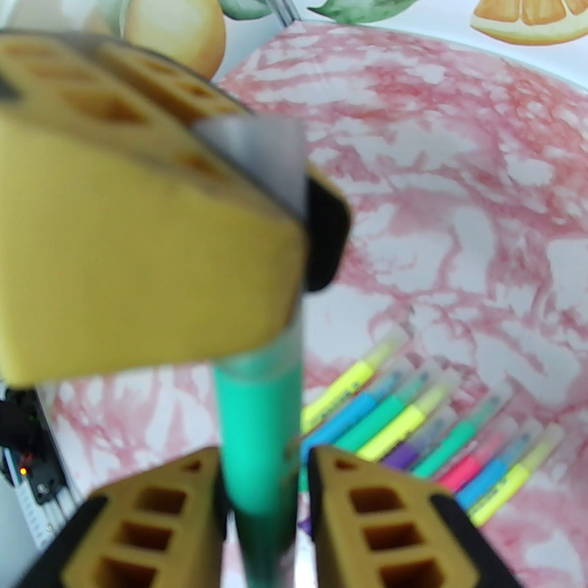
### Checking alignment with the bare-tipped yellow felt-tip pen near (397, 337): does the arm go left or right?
Right.

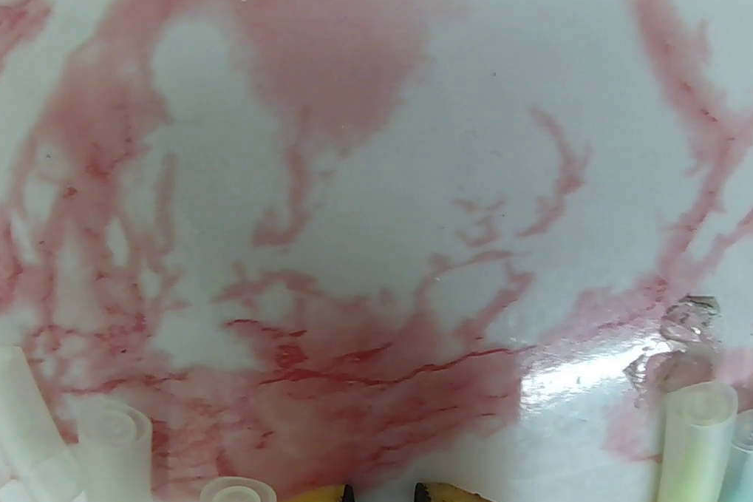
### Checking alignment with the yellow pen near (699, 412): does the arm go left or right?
Right.

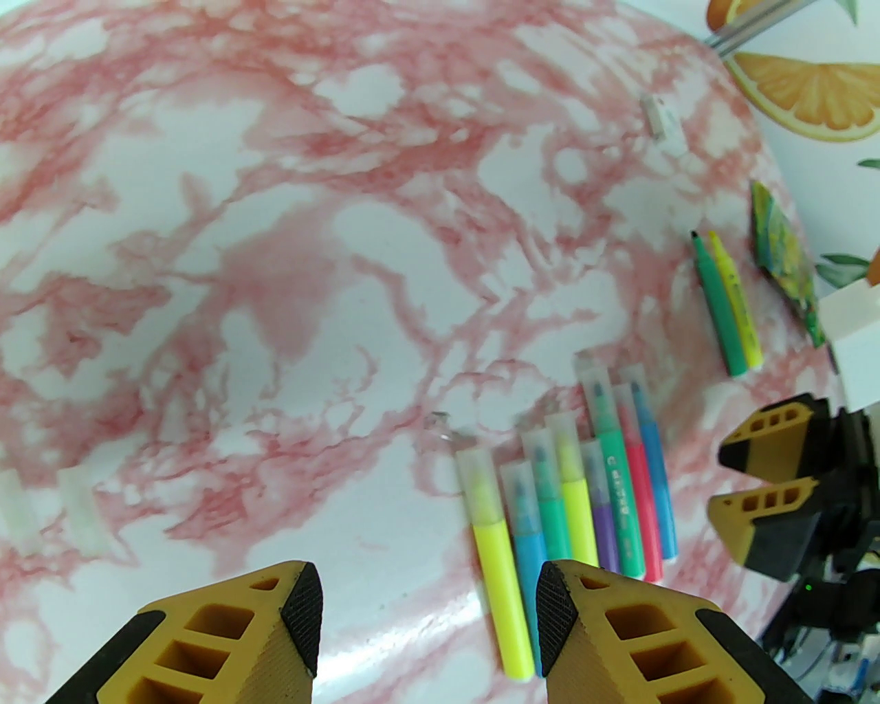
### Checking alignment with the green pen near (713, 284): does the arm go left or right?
Right.

